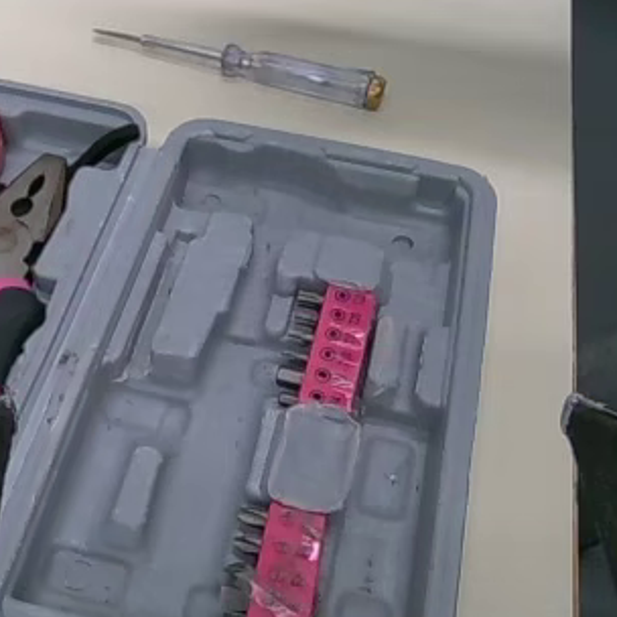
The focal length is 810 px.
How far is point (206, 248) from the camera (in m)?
0.269
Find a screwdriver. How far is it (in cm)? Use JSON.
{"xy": [354, 88], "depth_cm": 33.4}
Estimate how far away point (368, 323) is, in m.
0.250
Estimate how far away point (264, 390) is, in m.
0.244
